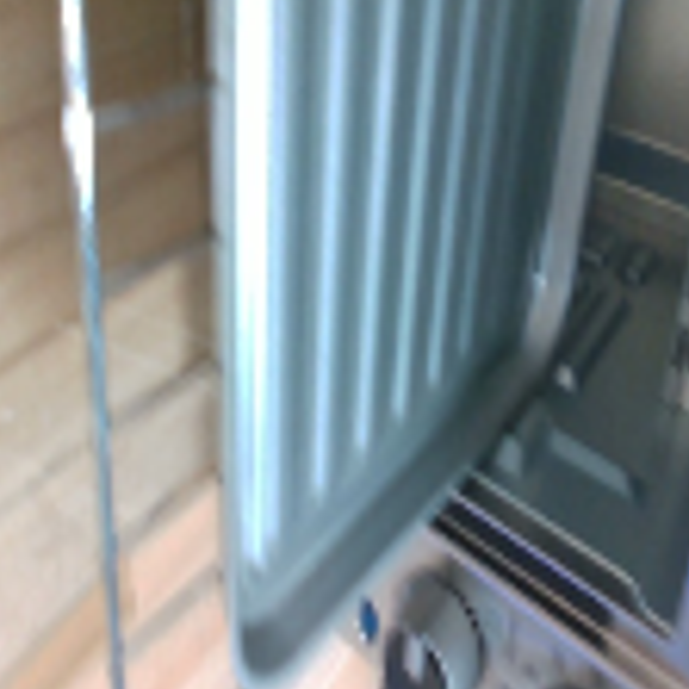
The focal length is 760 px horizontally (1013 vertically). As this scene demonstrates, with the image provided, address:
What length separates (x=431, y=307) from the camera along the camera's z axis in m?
0.260

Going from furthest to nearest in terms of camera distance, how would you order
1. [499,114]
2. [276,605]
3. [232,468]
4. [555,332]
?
[555,332], [499,114], [276,605], [232,468]

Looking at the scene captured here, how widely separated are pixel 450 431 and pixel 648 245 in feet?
0.586

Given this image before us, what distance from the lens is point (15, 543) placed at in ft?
0.882

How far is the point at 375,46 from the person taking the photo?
0.670 feet

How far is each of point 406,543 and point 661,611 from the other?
8.3cm

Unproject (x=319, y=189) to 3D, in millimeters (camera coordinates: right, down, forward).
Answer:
(-6, -30, 200)

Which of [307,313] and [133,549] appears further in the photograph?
[133,549]

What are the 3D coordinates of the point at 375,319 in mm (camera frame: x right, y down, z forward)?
(10, -6, 235)

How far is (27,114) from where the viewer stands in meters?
0.231

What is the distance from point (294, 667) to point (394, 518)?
0.053 meters

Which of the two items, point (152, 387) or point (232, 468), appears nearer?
point (232, 468)

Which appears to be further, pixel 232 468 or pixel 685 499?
pixel 685 499

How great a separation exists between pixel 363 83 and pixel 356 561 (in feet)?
0.357

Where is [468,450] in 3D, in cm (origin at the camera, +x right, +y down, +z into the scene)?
(4.6, 2.9, 28.1)

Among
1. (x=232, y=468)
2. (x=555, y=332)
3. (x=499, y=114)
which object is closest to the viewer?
(x=232, y=468)

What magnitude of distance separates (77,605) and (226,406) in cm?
15.7

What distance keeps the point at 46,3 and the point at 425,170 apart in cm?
11.8

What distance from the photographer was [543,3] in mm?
268

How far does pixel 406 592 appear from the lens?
0.293 m

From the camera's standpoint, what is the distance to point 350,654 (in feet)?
1.779

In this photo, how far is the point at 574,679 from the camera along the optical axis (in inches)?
10.33

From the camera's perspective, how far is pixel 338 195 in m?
0.206
